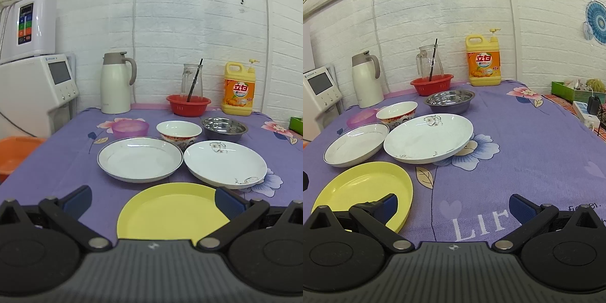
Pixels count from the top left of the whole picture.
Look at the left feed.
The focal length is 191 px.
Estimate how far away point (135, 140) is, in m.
0.459
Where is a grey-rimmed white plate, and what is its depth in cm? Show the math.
Position in the image: (140, 159)
Edges: (96, 160), (183, 160)
Size in the image = 183 - 96 = 87 px
Actual size ≈ 17.1 cm
Distance = focal length * actual size / size in the image = 191 * 17.1 / 87 = 37.5 cm
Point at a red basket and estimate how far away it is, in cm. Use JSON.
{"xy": [188, 104], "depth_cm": 69.5}
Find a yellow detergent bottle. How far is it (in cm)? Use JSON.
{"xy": [238, 89], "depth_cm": 74.0}
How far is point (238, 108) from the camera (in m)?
0.773
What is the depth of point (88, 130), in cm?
58.2
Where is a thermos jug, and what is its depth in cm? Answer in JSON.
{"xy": [115, 83], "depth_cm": 72.0}
